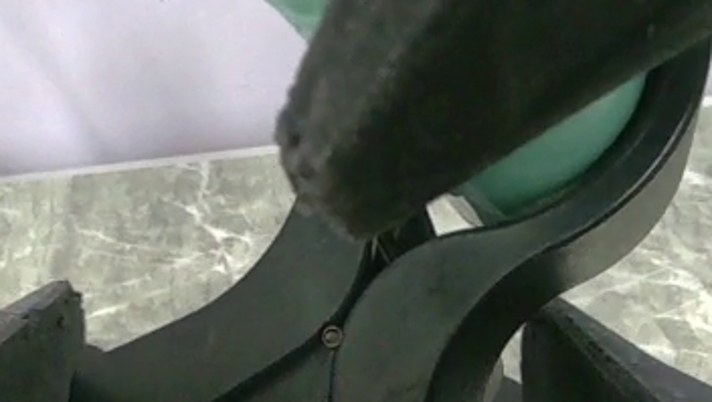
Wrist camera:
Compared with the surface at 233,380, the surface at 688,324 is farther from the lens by 325 millimetres.
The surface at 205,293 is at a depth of 512 millimetres.
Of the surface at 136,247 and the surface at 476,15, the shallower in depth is the surface at 476,15.
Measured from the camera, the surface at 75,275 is 544 millimetres away.
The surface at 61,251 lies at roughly 559 millimetres from the camera.
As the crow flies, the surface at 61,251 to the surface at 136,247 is 54 millimetres.
